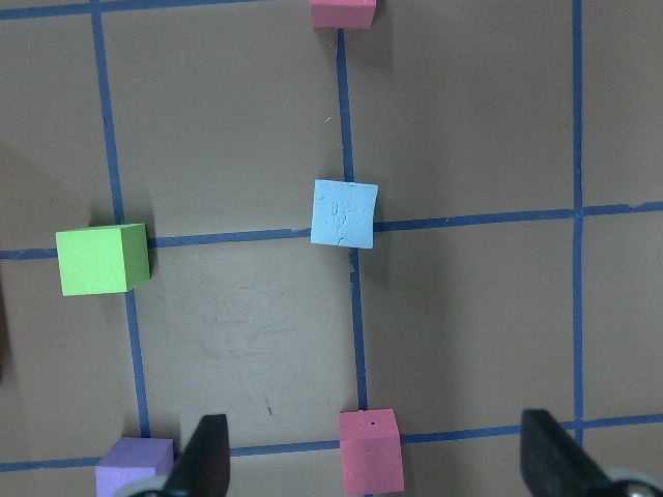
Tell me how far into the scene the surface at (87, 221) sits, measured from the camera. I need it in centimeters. 50.3 centimeters
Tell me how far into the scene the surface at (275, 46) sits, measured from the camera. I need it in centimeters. 48.6 centimeters
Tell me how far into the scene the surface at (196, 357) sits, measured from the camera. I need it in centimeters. 52.3 centimeters
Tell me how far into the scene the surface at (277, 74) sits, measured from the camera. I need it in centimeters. 48.9 centimeters
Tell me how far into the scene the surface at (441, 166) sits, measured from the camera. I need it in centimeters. 50.3 centimeters
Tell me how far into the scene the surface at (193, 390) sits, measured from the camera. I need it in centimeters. 52.7 centimeters
